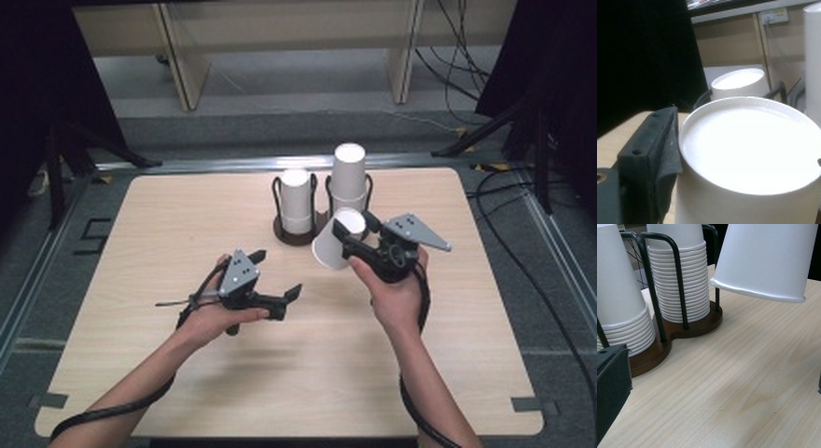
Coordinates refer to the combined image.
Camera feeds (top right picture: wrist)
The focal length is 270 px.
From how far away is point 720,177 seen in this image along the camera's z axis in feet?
0.27

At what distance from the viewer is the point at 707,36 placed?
6.539 feet

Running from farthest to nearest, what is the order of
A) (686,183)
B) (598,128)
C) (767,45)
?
1. (767,45)
2. (598,128)
3. (686,183)

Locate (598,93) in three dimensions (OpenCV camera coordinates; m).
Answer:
(-0.552, -0.094, 1.388)

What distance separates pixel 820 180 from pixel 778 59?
5.727 ft

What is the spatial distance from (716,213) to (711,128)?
0.111 ft

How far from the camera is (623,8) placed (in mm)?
1407

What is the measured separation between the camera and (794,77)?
1.91m

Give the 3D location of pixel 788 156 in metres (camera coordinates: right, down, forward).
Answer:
(0.027, 0.015, 0.090)

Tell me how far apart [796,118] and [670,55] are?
1467 millimetres

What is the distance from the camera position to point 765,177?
0.08 m

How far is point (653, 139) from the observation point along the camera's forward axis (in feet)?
0.26

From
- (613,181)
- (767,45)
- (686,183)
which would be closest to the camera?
(613,181)

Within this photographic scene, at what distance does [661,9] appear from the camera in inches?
55.51

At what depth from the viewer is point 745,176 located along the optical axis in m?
0.08

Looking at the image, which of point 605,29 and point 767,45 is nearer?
point 605,29

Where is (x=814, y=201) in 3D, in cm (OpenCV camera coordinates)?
(3.4, 2.9, 8.5)

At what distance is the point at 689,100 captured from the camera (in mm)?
1654

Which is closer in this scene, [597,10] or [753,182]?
[753,182]

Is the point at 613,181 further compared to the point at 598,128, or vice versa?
the point at 598,128

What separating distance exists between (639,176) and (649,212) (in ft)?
0.04

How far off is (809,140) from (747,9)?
67.03 inches
